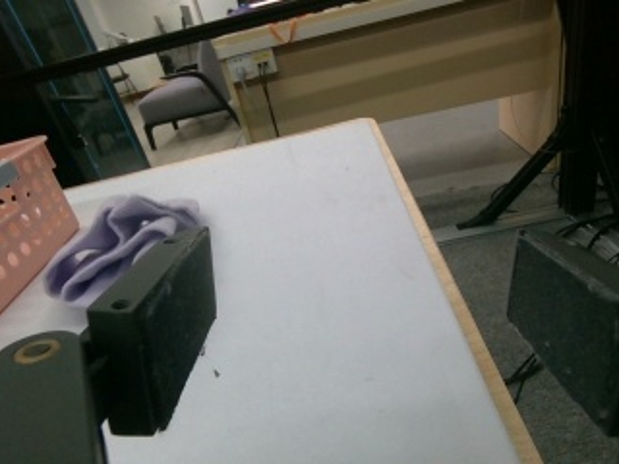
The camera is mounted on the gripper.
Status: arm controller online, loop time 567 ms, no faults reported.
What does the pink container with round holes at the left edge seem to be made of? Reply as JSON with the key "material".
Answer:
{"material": "plastic"}
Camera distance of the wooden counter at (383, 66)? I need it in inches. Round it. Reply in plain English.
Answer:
About 60 inches from the camera.
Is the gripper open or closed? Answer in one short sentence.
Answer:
The gripper is open.
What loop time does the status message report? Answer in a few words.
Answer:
567 ms
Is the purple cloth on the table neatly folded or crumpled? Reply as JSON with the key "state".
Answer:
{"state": "crumpled"}
